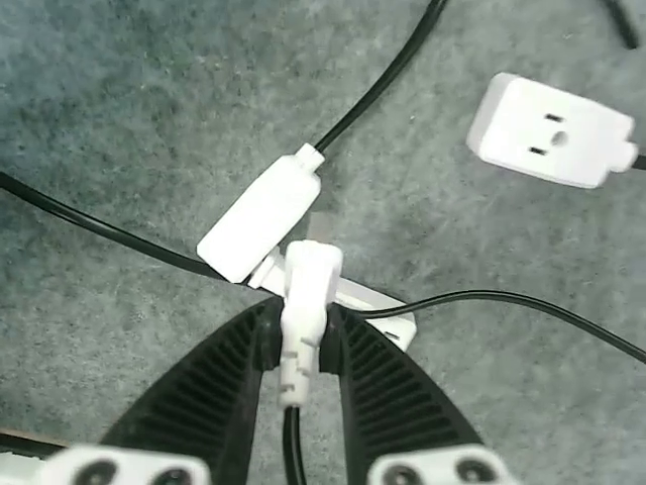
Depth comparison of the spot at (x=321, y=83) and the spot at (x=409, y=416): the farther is the spot at (x=321, y=83).
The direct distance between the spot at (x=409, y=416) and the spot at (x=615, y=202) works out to 6 inches.
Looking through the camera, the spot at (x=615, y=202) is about 8 inches away.
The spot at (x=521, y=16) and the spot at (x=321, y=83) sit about 3 inches from each other.
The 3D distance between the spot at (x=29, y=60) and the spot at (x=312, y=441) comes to 8 inches.
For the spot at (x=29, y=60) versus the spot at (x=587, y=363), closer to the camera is the spot at (x=29, y=60).
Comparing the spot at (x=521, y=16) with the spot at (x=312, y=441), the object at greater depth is the spot at (x=312, y=441).
